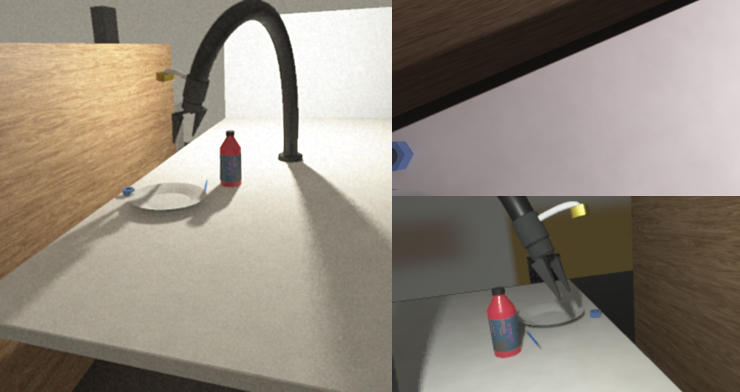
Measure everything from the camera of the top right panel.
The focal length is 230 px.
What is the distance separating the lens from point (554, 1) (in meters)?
0.82

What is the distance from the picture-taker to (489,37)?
2.804 ft

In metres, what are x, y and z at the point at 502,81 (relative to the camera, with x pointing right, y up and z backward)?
(-0.326, 0.083, -1.202)

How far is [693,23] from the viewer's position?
0.33m

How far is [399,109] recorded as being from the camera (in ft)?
3.60

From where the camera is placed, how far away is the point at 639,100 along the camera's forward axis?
0.30m

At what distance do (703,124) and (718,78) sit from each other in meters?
0.07

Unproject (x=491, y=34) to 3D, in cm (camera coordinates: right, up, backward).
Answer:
(-26.8, 22.7, -84.7)

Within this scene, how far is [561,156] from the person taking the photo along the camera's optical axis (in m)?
0.29

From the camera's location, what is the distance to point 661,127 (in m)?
0.30

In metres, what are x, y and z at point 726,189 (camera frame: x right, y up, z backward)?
(0.199, -0.113, -0.289)

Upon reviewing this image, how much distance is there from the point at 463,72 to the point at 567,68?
85.2 centimetres

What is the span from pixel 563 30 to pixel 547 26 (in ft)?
0.40

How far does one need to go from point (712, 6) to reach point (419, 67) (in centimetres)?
88.7

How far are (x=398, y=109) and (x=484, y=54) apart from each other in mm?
512

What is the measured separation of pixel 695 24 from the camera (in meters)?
0.33

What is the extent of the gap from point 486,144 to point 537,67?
3.162ft

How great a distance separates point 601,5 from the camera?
1.01 metres
